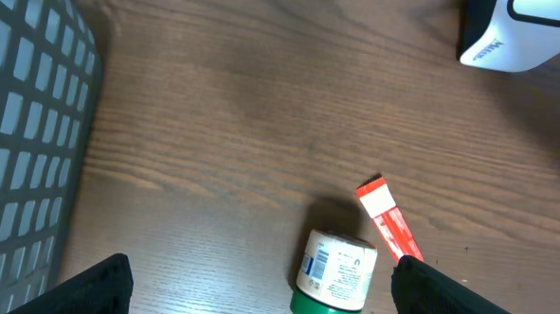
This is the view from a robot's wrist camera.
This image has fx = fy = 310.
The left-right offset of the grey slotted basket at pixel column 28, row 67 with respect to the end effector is 15.4 centimeters to the left.
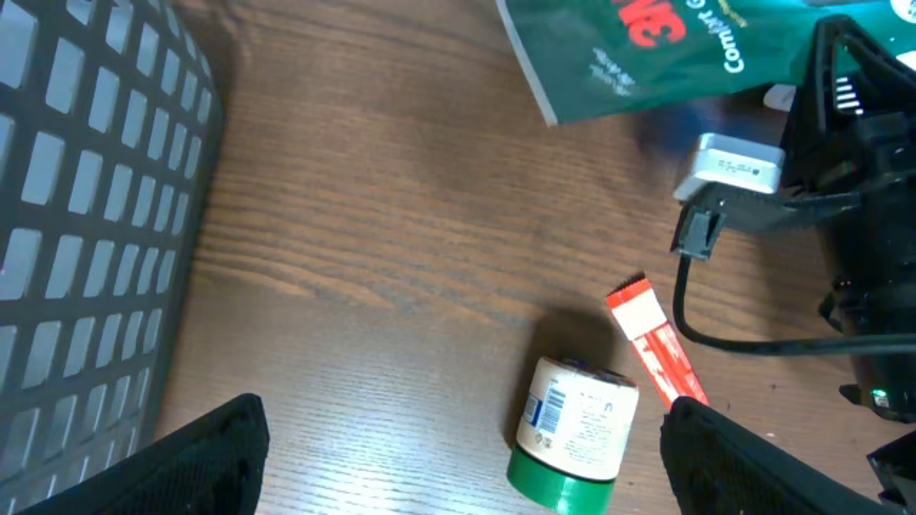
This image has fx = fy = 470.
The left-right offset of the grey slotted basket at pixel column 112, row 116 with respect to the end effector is 15.4 centimeters to the left.
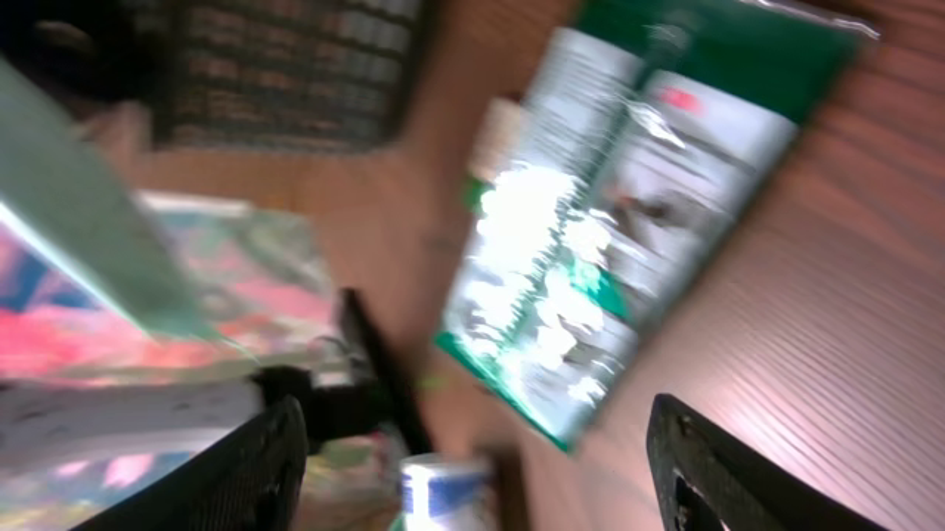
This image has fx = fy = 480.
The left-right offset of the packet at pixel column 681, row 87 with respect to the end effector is 10.7 centimeters to the right.
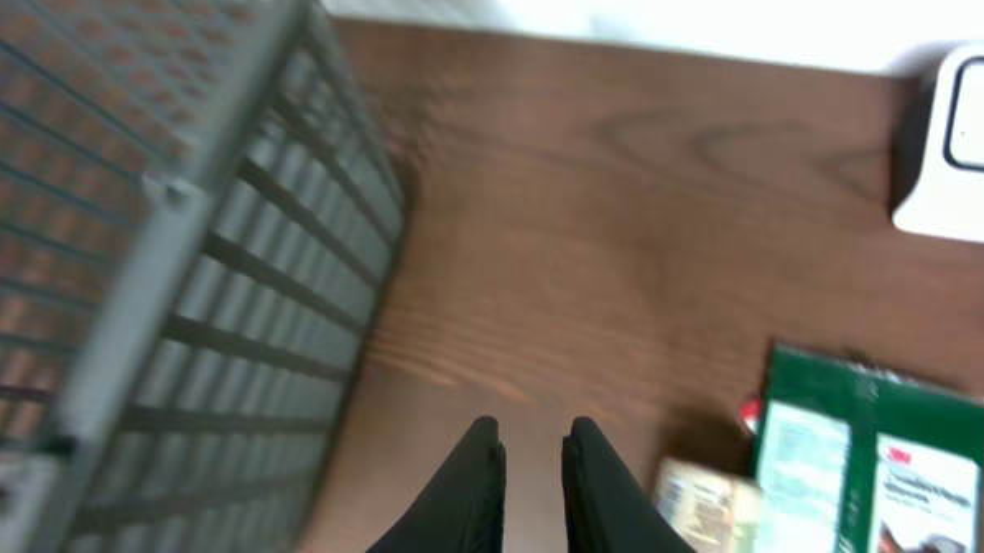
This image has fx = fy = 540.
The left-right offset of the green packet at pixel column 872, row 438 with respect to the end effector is 23.5 centimeters to the right.
